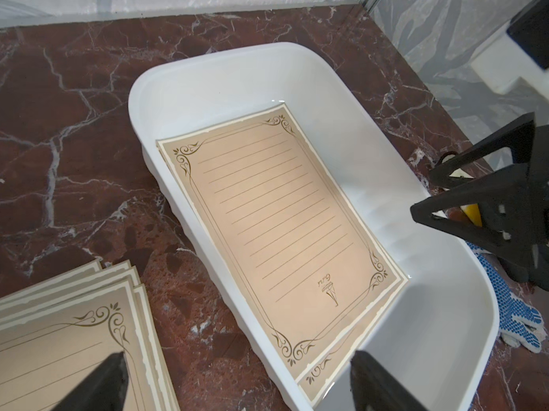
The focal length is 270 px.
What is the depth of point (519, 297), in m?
0.392
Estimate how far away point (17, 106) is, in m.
0.245
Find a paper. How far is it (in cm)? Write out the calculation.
Location: (312, 268)
Endpoints: (227, 123), (357, 339)
Size in the image = sqrt((357 - 227)^2 + (339 - 123)^2) = 252 px
Physical size: about 26.4 cm
Depth = focal length * physical size / size in the image = 270 * 26.4 / 252 = 28.3 cm
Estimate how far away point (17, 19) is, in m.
0.294
